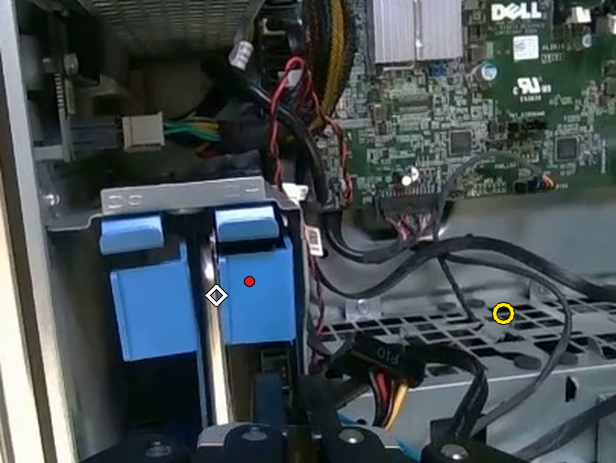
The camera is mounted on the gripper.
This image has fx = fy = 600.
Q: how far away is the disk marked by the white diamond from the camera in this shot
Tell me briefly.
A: About 0.173 m from the camera.
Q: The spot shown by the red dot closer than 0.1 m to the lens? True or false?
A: False.
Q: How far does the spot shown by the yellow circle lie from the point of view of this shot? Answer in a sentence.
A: I'd estimate 0.331 m.
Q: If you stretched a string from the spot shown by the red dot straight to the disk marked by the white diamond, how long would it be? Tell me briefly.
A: About 0.012 m apart.
